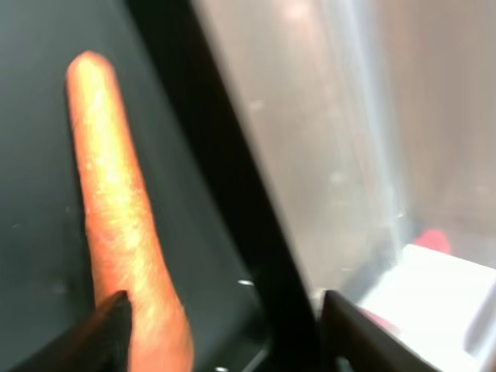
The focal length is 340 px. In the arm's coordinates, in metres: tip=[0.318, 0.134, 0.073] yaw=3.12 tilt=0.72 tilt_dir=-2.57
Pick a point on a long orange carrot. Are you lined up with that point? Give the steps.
Long orange carrot: pixel (100, 134)
Where the gripper would land if it went straight down: (124, 245)
Error right in the image ≈ -0.016 m
Error up in the image ≈ 0.051 m
Image right, in the arm's axes = (cos(yaw), sin(yaw)) = (cos(3.12), sin(3.12)) = (-1.000, 0.022)
Image up, in the arm's axes = (-sin(yaw), cos(yaw)) = (-0.022, -1.000)
Move = error right · image right + error up · image up = -0.016 · (-1.000, 0.022) + 0.051 · (-0.022, -1.000) = (0.015, -0.051) m
New position = tip + move = (0.318, 0.134) + (0.015, -0.051) = (0.333, 0.083) m
Length of the move = √(0.015² + (-0.051)²) = 0.053 m
Lined up (within 0.02 m)? 0.053 ≥ 0.02, so no
